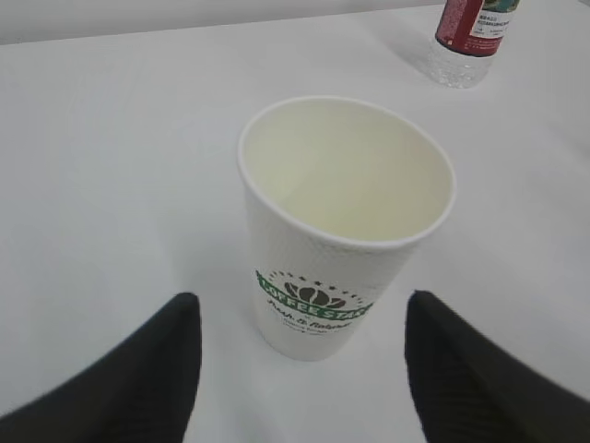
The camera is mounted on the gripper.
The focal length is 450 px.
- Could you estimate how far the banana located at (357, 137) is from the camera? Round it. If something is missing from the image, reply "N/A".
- N/A
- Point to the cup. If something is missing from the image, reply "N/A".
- (345, 221)
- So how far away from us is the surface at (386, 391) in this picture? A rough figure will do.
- 230 mm.
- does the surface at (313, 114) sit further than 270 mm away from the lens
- No.
